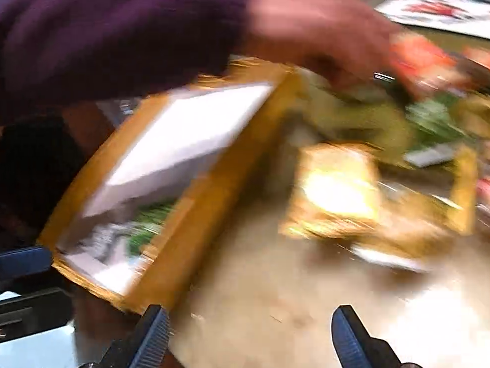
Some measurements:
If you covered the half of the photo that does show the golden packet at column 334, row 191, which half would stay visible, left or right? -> left
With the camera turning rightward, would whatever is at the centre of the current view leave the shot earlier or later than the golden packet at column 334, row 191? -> earlier
